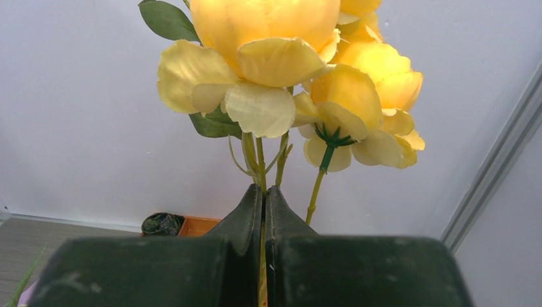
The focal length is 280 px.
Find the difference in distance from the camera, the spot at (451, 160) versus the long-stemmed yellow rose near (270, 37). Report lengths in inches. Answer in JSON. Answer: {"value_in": 19.0}
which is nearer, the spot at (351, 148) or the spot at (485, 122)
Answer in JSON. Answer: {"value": "spot at (351, 148)"}
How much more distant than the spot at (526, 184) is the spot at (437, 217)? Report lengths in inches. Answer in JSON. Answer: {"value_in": 6.1}
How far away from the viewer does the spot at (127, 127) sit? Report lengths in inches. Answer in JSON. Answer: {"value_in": 23.1}
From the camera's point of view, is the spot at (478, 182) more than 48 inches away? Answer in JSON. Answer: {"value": false}
